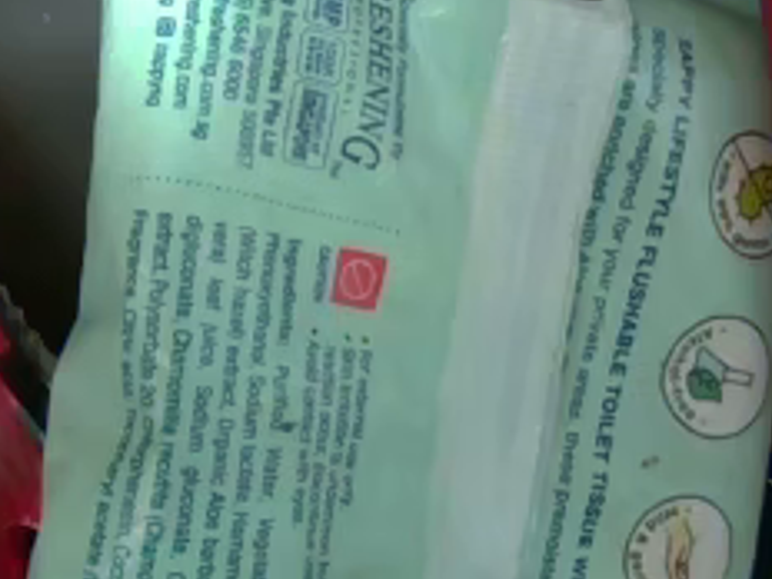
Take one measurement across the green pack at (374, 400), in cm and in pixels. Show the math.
True size ≈ 4.7 cm
Edges: (67, 352), (550, 428)
Size in pixels = √((550 - 67)² + (428 - 352)²) = 489 px
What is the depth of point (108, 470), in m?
0.09
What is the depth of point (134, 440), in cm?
9.1
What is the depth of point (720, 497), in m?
0.11
